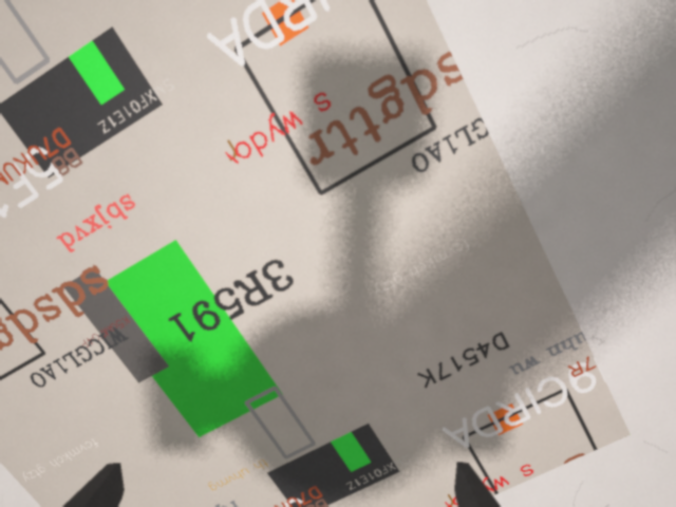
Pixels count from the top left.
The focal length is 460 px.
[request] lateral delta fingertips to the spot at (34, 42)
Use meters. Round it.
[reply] 0.08 m to the left
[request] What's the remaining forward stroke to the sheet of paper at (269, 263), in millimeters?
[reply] 46 mm
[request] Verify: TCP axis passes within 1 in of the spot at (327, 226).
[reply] no
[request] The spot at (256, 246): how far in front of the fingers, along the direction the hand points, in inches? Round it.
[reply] 2 in
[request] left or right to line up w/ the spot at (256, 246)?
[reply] left
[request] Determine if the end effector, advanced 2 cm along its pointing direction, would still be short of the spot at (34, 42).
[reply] yes
